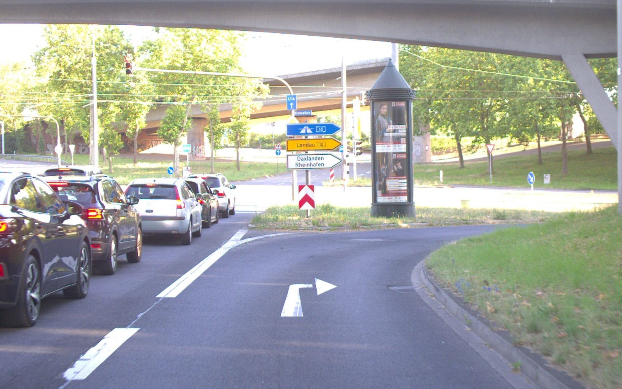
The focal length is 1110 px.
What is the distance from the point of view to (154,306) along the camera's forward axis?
12.5 m

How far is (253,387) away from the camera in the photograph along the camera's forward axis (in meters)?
7.69

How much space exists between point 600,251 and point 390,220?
18771 mm

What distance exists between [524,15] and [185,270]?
14312mm

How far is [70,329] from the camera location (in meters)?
10.7

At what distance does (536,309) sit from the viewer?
1032 centimetres

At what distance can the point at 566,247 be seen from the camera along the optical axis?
57.2 ft

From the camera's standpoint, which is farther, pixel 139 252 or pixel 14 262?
pixel 139 252

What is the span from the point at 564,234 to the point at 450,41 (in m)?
8.70

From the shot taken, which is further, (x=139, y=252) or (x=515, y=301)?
(x=139, y=252)

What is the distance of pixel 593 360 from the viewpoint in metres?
7.58

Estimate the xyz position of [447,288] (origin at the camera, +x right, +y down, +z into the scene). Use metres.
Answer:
(1.70, 1.20, 13.59)

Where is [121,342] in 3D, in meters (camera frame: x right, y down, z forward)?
(-1.64, 1.31, 9.69)

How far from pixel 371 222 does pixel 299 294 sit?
64.0 feet

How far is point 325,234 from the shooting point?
28.3 metres

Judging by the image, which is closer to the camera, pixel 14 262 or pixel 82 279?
pixel 14 262

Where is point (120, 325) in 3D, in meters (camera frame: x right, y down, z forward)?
(-1.84, 1.31, 10.84)

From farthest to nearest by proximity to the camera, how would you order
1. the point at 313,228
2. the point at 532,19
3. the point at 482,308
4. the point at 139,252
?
the point at 313,228, the point at 532,19, the point at 139,252, the point at 482,308

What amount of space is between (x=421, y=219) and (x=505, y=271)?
2133 cm

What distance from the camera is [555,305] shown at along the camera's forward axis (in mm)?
10755

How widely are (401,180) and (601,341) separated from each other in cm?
2893

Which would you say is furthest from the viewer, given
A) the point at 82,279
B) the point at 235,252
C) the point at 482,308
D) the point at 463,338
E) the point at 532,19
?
the point at 532,19

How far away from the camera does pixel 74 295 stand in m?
13.7
